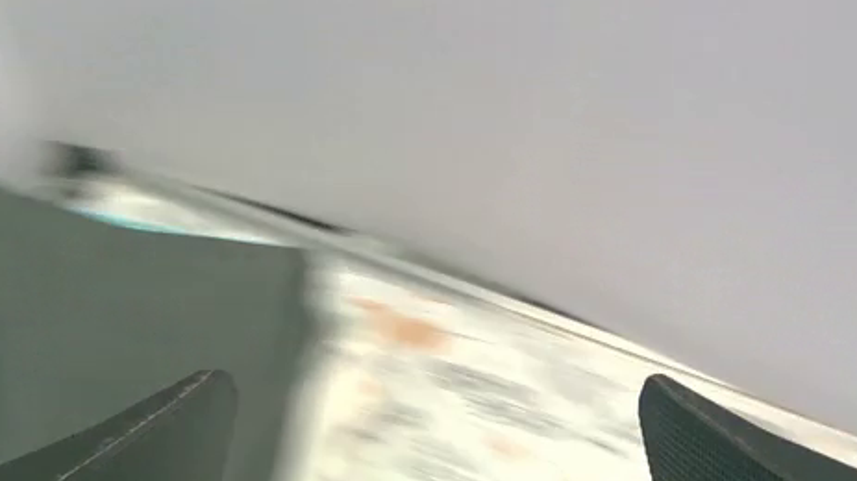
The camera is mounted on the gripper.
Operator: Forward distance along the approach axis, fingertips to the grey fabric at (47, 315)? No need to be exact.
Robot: That'd be 0.18 m.
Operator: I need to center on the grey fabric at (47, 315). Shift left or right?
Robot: Left, I think.
